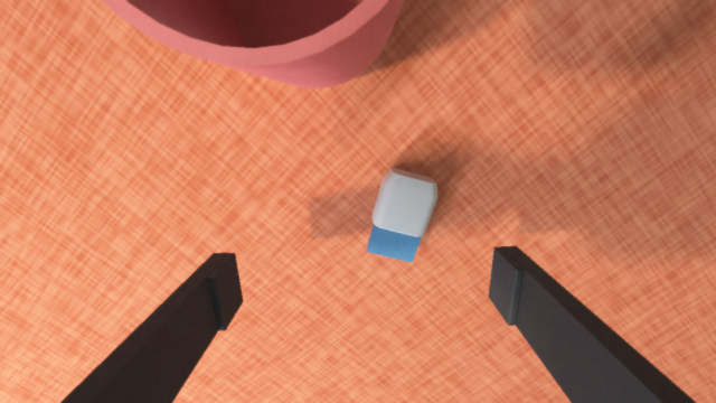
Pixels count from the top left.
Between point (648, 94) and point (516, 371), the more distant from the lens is point (516, 371).
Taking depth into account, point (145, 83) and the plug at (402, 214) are 5.1 in apart.
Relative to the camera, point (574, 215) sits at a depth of 5.9 in.
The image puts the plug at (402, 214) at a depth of 5.2 in.
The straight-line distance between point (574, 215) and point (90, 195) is 9.7 in.
